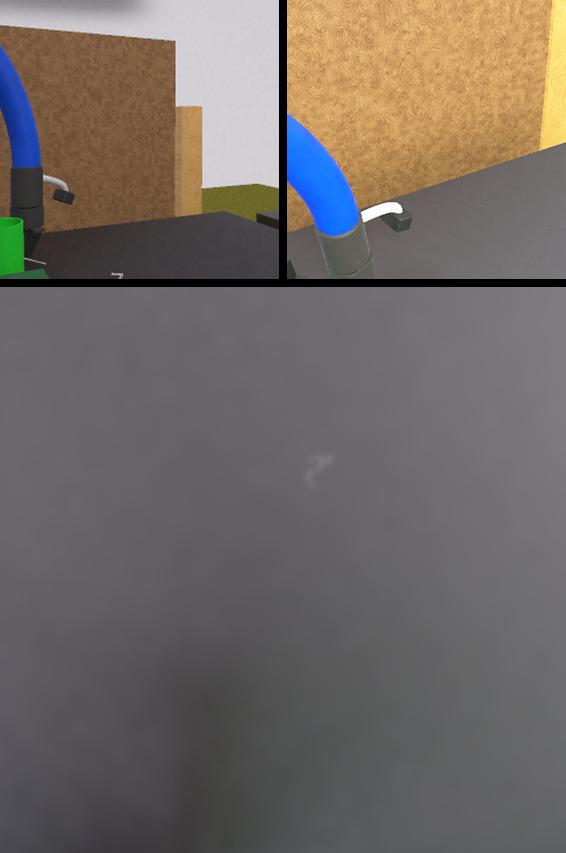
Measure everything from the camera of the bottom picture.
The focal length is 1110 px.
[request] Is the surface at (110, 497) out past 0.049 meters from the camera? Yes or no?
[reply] Yes
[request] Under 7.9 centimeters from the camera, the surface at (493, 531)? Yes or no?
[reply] No
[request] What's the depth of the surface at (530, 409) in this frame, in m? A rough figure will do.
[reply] Approx. 0.11 meters
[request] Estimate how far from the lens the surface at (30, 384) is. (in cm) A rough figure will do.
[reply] Approx. 10 centimeters
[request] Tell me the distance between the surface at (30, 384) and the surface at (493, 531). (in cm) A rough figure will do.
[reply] Approx. 5 centimeters
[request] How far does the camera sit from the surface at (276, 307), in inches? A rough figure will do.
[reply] Approx. 4 inches
